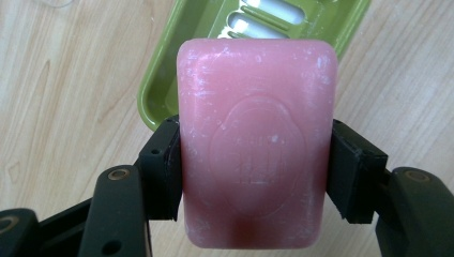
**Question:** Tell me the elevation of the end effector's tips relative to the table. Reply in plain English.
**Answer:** The tool tip's height over the table is 0.052 m.

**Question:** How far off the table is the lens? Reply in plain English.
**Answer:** The lens's height over the table is 0.162 m.

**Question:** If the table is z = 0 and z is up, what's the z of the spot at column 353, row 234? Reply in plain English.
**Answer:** Measured up from the table, the spot at column 353, row 234 is at 0.000 m.

